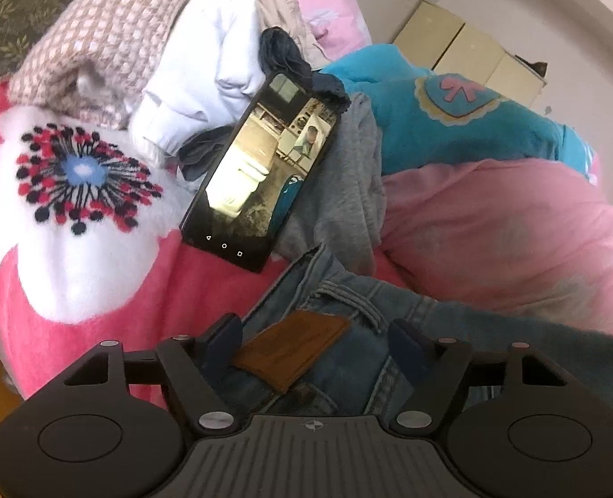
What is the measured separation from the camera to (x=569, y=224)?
0.303 metres

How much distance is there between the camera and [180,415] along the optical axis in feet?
0.217

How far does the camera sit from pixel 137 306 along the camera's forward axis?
0.158 meters

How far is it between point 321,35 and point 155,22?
1.160 feet

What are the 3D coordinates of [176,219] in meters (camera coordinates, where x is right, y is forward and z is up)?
(-0.098, 0.236, 0.022)

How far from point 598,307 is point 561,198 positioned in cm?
15.0

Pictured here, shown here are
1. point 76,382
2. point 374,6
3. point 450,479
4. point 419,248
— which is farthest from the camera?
point 374,6

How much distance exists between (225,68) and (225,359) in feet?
0.712

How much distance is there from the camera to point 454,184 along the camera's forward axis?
0.351 meters

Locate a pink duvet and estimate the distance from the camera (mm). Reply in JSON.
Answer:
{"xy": [507, 237], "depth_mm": 326}

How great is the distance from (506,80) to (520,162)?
2.159 m

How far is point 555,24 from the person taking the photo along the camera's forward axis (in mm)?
1747

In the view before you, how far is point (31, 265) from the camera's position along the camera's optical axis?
13.8 centimetres

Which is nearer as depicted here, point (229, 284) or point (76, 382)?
point (76, 382)

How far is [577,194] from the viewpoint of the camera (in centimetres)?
30.5

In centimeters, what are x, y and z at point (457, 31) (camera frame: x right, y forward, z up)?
(107.1, 183.1, 156.1)

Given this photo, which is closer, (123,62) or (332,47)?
(123,62)

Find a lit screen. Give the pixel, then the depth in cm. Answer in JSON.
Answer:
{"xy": [264, 174], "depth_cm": 25.2}

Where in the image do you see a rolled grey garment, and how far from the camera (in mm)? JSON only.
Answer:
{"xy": [344, 193], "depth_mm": 292}

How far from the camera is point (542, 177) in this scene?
307mm
